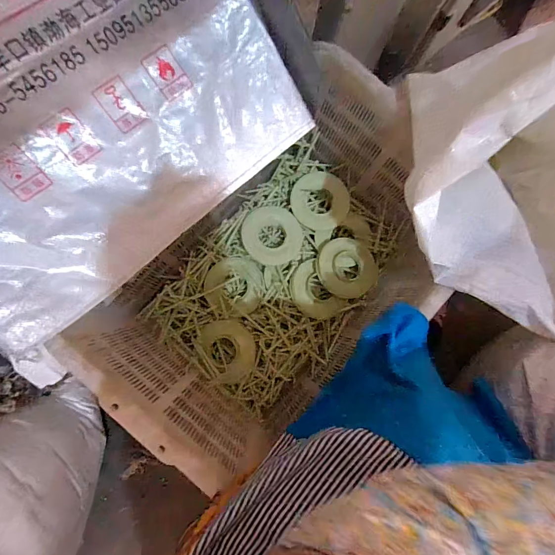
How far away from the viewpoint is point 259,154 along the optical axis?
58.1 cm

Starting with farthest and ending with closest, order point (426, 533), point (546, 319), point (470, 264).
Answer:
point (470, 264) > point (546, 319) > point (426, 533)

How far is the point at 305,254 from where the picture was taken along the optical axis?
30.29 inches

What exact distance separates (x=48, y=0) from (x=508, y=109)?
555 mm

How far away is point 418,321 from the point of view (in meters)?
0.508

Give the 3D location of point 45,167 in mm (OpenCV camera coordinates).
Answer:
(-311, -147, 462)

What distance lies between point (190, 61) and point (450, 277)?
494 millimetres

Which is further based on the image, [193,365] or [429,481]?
[193,365]

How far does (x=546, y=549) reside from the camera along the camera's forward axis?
8.38 inches

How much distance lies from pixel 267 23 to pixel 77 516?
0.847 meters

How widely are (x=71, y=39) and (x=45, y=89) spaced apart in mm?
72

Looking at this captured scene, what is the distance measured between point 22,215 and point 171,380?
356 millimetres

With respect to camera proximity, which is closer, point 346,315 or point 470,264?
point 470,264

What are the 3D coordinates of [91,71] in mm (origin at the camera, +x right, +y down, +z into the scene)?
(-249, -274, 460)

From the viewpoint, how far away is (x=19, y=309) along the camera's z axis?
1.511ft

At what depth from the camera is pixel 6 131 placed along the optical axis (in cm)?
43.8

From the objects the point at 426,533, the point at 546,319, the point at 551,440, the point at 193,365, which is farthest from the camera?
the point at 193,365

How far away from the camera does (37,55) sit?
1.409 ft

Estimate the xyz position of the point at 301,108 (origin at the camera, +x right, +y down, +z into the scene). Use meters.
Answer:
(0.041, -0.285, 0.581)

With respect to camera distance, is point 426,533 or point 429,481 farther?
point 429,481

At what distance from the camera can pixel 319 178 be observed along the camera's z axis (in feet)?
2.550

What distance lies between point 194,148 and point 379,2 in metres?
0.492

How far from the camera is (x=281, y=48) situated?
55.0cm
